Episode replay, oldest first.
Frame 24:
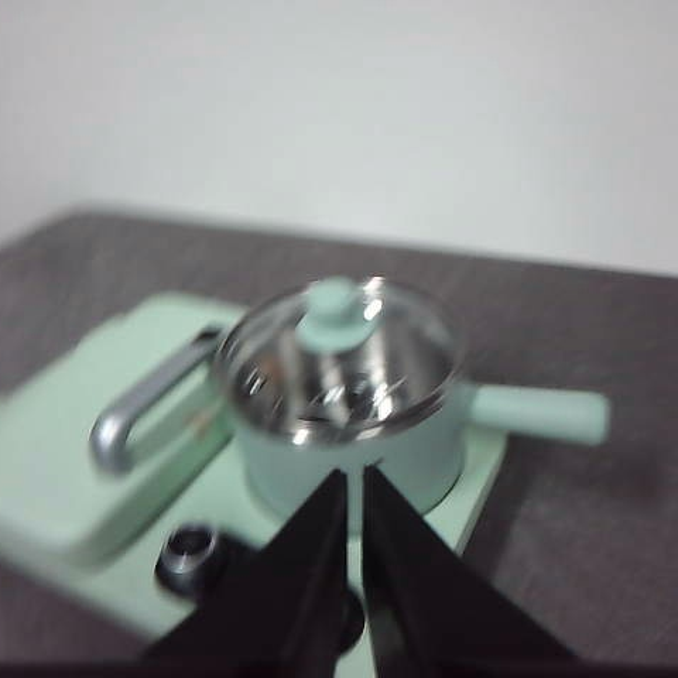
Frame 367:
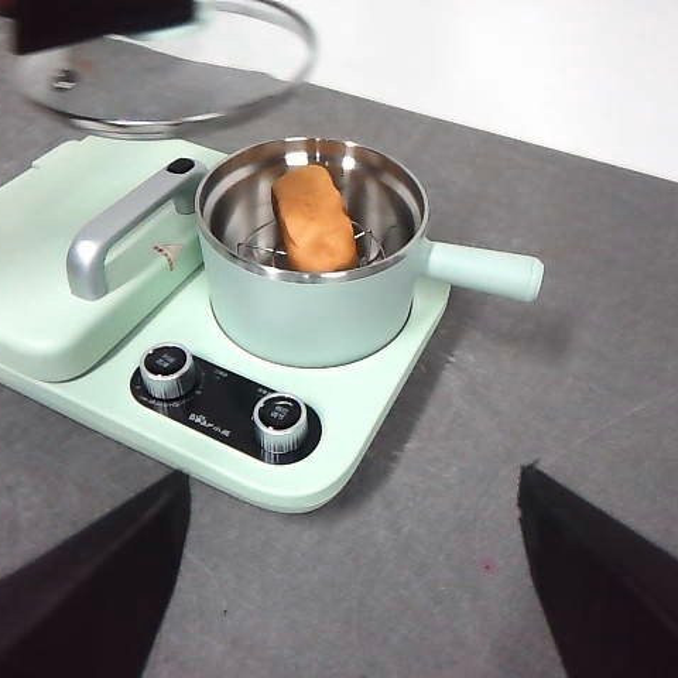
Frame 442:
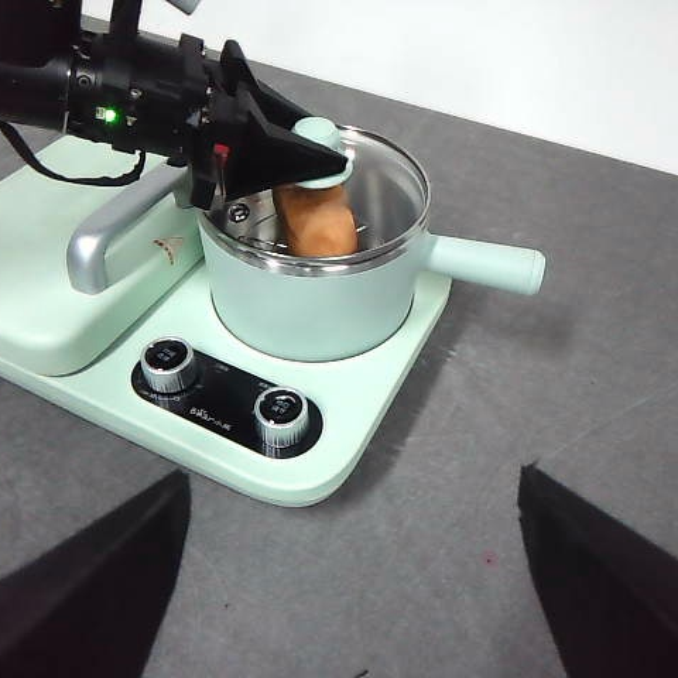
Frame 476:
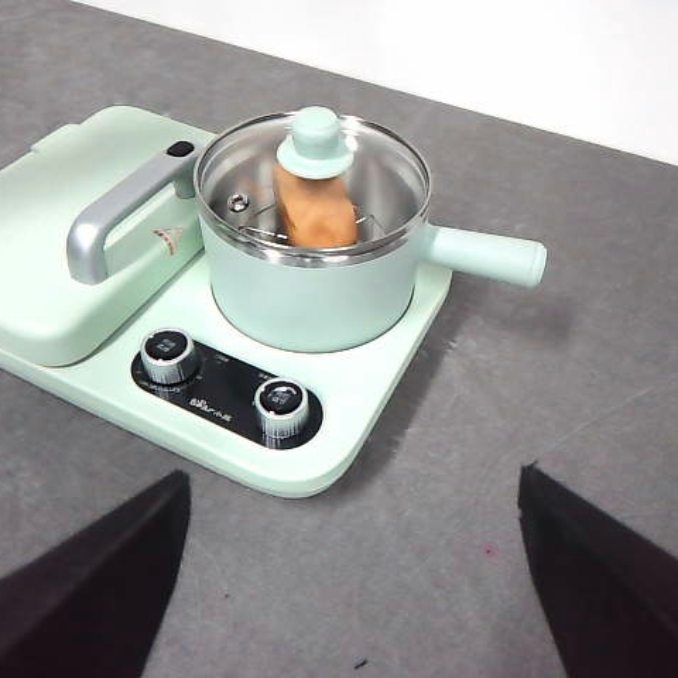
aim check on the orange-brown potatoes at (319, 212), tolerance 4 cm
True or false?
true
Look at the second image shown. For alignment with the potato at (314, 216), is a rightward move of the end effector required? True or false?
false
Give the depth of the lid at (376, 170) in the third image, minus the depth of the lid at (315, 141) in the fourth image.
6.5 cm
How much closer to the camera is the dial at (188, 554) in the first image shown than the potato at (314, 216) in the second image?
5.6 cm
